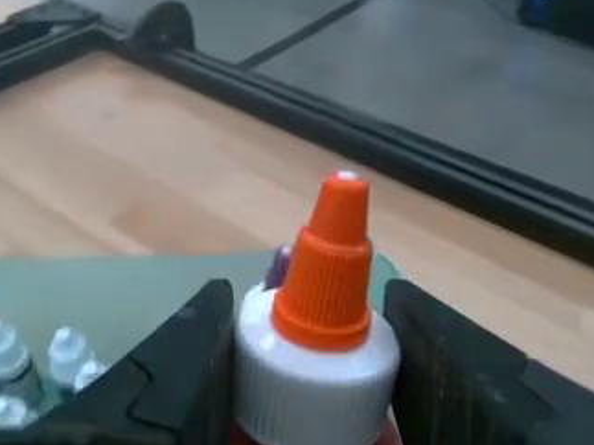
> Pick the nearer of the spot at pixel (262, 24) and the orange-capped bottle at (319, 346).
The orange-capped bottle at (319, 346)
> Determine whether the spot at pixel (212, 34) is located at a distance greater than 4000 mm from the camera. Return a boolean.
False
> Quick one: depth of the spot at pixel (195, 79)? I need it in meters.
0.47 m
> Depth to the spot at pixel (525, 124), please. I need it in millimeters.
2216 mm
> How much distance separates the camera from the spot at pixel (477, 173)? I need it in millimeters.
375 mm
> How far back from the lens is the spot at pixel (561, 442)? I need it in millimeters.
55 mm
